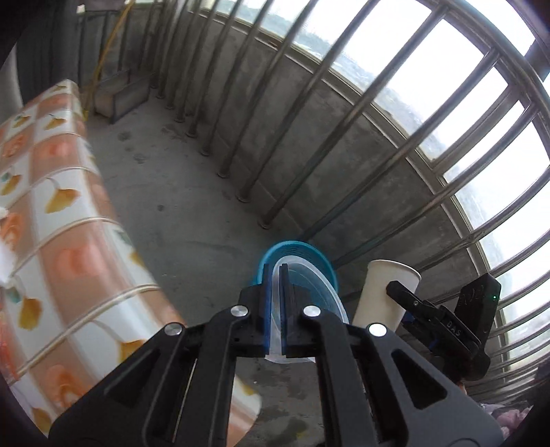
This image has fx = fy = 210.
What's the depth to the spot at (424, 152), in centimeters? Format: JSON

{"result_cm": 53.7}

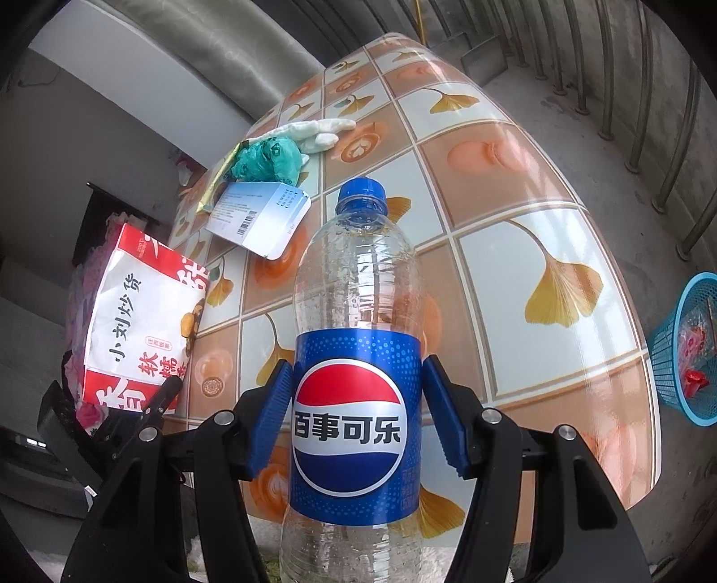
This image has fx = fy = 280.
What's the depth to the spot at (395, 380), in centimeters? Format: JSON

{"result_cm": 9.4}

